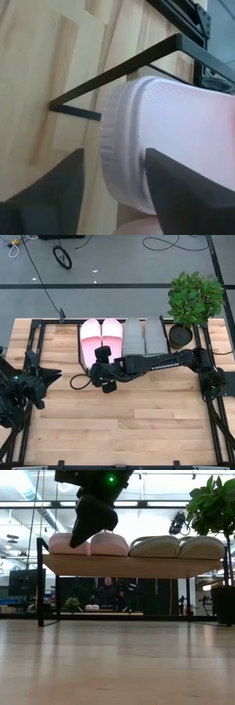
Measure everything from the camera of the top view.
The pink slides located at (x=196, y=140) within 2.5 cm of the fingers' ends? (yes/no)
no
